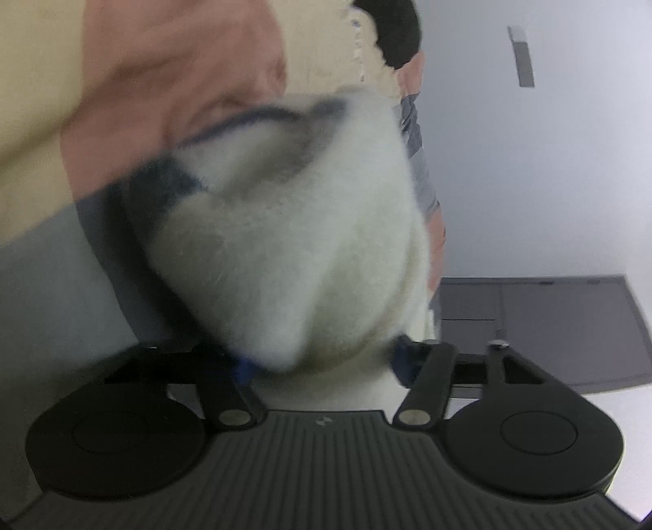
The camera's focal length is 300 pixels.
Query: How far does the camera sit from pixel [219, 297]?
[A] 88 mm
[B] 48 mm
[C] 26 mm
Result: A
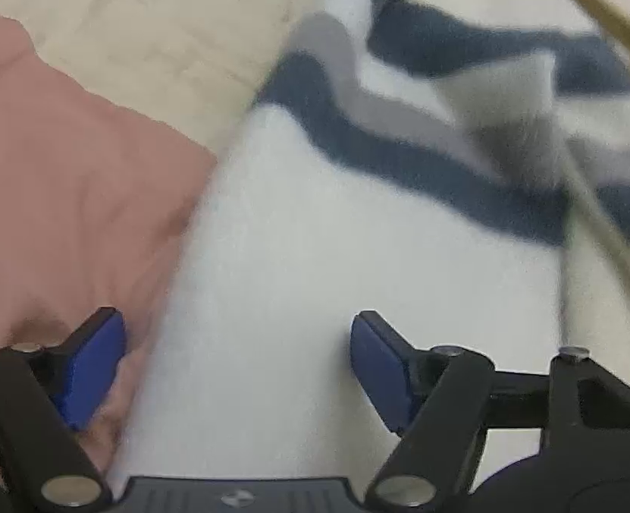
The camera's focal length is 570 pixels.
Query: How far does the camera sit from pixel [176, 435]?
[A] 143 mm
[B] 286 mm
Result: A
